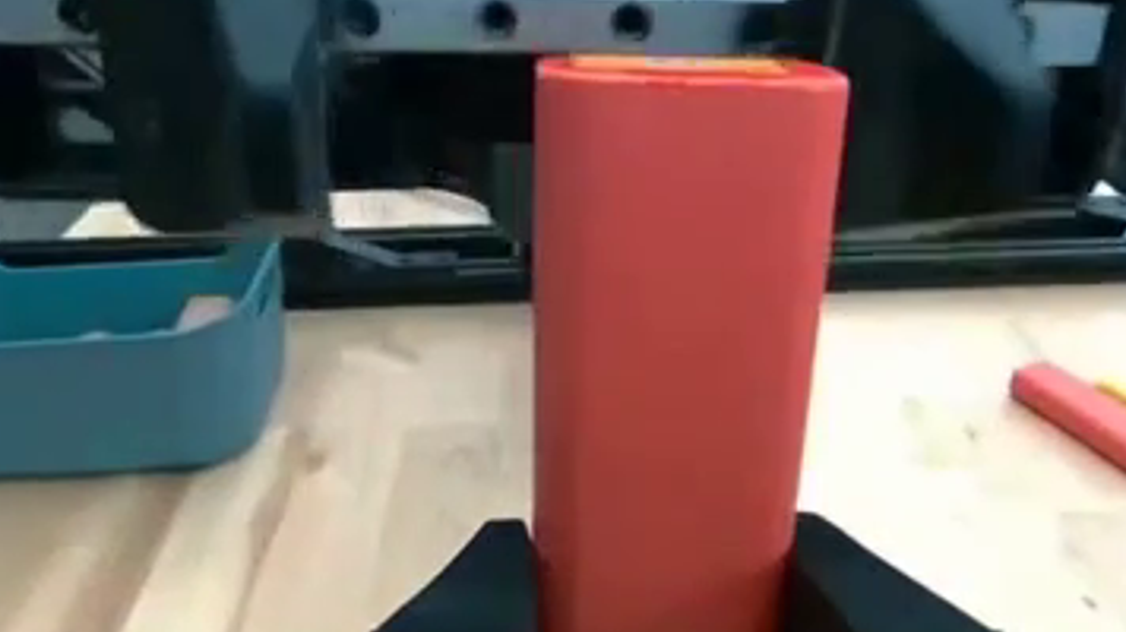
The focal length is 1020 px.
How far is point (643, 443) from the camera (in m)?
0.087
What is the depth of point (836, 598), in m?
0.084
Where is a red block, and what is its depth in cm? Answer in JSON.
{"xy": [687, 415], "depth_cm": 8.6}
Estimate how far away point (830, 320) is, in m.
0.574
